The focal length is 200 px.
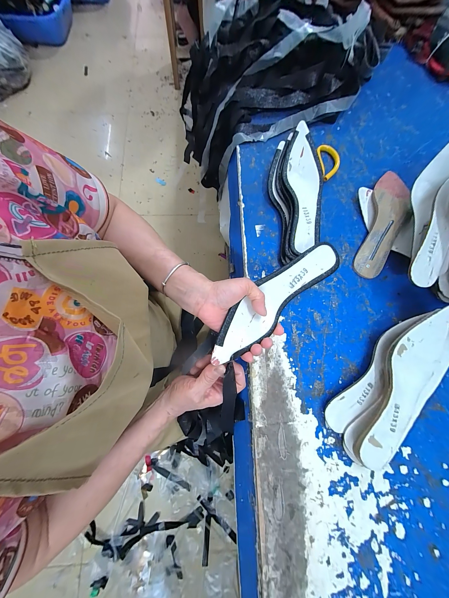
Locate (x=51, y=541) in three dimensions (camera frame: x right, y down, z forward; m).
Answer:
(-0.199, 0.280, 0.226)

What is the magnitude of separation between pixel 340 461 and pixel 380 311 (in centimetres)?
25.9

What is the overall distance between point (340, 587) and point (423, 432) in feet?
0.80

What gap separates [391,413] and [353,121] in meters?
0.63

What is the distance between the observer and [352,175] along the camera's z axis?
43.6cm

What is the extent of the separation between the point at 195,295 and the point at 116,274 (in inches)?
3.88

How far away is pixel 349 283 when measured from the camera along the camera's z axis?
1.227 ft

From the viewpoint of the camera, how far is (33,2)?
1.10 meters

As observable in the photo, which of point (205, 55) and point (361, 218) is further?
point (205, 55)

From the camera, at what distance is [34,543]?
0.709 ft

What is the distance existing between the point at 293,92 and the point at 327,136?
0.12 m

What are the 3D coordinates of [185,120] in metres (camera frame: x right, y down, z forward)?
(-0.119, -0.551, 0.605)

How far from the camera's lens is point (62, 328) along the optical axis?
0.19 meters

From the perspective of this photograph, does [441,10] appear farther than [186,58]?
No

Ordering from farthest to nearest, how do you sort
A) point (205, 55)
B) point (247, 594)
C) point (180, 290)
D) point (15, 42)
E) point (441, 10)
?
point (15, 42)
point (441, 10)
point (205, 55)
point (247, 594)
point (180, 290)

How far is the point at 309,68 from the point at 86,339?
26.83 inches

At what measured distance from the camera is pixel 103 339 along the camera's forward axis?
0.701 feet

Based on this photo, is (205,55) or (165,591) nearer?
(205,55)

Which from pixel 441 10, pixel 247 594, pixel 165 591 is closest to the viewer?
pixel 247 594

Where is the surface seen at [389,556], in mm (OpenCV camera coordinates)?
(231, 360, 275)

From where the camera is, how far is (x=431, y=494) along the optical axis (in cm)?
29.3

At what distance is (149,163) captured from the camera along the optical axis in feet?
3.99

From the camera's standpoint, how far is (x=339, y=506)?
287 millimetres
